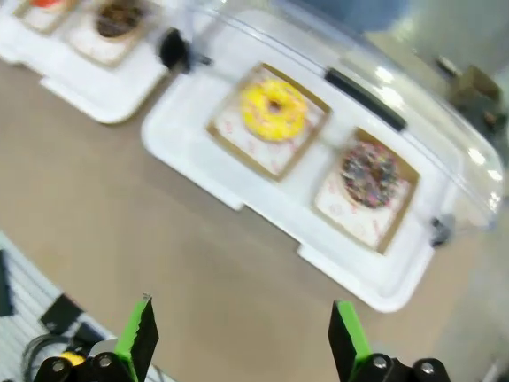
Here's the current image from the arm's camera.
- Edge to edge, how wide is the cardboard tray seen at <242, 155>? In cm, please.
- 13.5 centimetres.
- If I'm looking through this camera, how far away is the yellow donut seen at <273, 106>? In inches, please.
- 17.1 inches.
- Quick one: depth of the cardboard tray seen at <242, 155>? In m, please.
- 0.448 metres.
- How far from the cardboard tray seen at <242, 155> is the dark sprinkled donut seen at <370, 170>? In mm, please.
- 185 millimetres.
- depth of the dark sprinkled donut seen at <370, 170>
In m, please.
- 0.418 metres.
